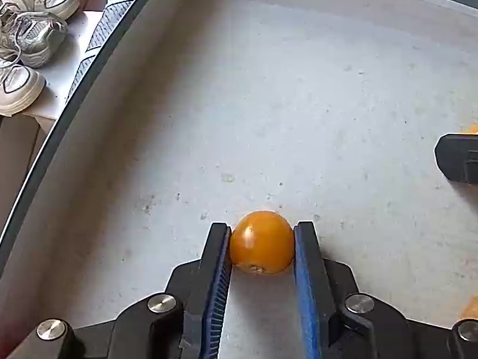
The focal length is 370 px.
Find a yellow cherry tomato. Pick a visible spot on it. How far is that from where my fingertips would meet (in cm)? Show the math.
Where the fingertips would meet: at (263, 234), depth ≈ 13.1 cm
Yellow cherry tomato: at (261, 241), depth ≈ 11.3 cm
Ahead = object depth - fingertip depth = 11.3 - 13.1 = -1.8 cm
Right of the fingertips ≈ -0.1 cm
Down from the fingertips ≈ -0.3 cm
Distance = √(ahead² + right² + down²) = √((-1.8)² + (-0.1)² + (-0.3)²) = 1.8 cm
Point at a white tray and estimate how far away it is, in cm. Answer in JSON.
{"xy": [301, 90], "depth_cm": 16.5}
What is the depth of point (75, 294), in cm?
12.1
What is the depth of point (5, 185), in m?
0.655
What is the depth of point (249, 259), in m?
0.113
